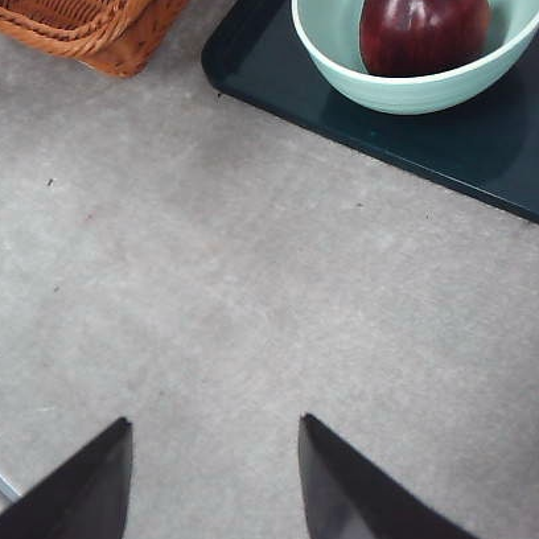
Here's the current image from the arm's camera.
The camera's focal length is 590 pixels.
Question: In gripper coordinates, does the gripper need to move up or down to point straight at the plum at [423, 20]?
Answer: up

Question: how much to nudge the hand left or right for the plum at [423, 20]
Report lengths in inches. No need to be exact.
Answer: right 4 in

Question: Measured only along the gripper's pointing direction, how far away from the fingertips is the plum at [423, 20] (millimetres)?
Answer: roughly 198 mm

